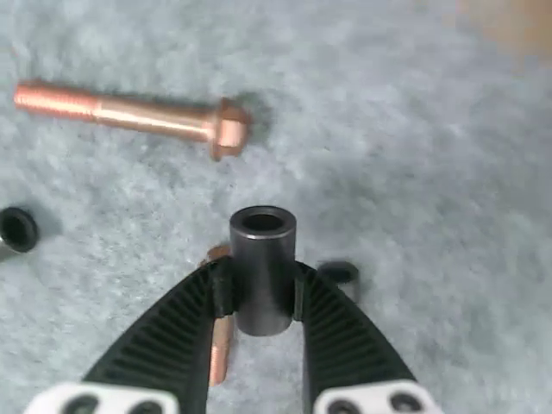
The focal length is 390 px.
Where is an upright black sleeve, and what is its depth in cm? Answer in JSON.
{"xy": [264, 259], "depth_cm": 11.1}
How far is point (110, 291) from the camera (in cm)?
16.7
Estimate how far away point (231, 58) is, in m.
0.13
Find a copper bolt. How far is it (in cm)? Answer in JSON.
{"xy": [129, 115], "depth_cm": 12.4}
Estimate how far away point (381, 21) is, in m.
0.12
